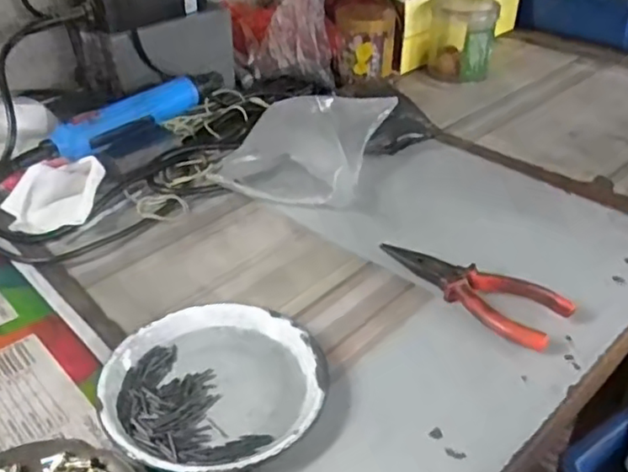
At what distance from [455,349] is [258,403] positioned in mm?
142

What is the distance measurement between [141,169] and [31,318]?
19.8cm

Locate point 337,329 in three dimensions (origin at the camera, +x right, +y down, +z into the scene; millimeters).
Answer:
(16, 65, 441)

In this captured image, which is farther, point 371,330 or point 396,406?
point 371,330

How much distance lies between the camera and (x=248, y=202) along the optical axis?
58.0cm

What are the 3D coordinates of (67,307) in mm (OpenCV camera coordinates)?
(-178, 51, 455)

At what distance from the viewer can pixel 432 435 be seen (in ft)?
1.210

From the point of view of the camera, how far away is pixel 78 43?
0.719 meters

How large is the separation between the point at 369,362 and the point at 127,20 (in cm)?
44.4

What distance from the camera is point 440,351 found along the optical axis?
429 millimetres

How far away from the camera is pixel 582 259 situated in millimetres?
519

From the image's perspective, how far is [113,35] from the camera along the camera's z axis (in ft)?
2.140

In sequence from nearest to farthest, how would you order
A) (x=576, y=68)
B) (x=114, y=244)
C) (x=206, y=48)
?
(x=114, y=244) → (x=206, y=48) → (x=576, y=68)

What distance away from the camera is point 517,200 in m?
0.582

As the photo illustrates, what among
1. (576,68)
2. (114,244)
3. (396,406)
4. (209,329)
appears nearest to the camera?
(396,406)

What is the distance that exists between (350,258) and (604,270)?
204mm

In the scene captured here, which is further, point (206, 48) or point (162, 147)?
point (206, 48)

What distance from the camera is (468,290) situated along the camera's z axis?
0.456 metres

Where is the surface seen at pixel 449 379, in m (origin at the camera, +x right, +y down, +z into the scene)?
(0.088, 0.093, 0.409)

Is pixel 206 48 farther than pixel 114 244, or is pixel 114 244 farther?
pixel 206 48

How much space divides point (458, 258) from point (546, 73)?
0.506 m

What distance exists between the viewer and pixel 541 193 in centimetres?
59.2

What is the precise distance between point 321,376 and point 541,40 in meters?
0.821
